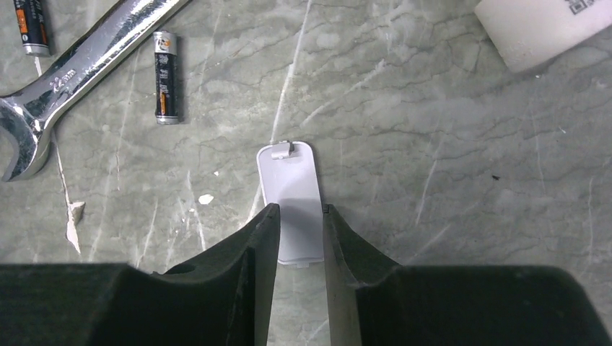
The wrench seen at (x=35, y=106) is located 146 mm from the end effector's fingertips.
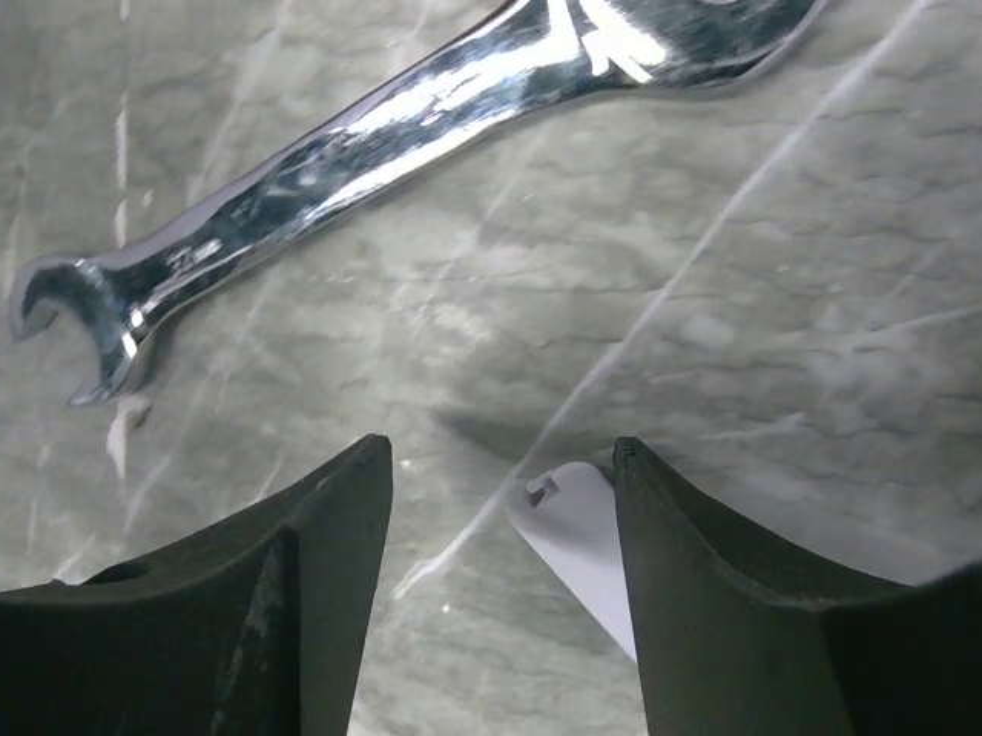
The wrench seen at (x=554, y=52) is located 82 mm from the end effector's fingertips.
